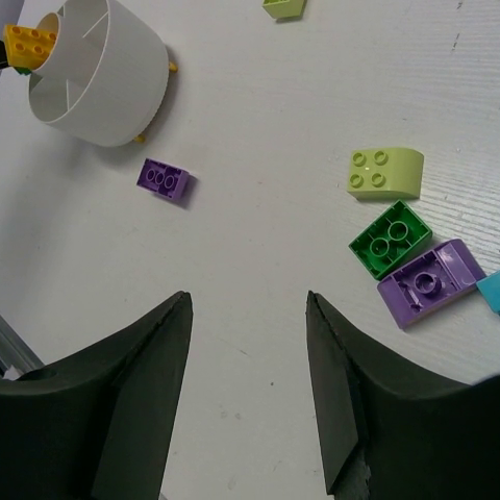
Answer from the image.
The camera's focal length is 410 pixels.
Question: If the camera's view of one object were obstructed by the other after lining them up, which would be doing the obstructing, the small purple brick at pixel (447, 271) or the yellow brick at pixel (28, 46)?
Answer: The small purple brick

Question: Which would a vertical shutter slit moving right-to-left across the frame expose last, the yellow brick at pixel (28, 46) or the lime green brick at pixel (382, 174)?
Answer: The yellow brick

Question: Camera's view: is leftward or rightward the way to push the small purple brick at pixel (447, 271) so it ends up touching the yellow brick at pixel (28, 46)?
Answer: Leftward

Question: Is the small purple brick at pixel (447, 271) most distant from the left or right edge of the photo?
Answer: Left

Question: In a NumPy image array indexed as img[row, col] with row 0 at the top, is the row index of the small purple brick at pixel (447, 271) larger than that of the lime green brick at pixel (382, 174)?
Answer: Yes

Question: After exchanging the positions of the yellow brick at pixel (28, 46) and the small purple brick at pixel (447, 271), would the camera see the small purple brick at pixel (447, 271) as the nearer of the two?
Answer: No

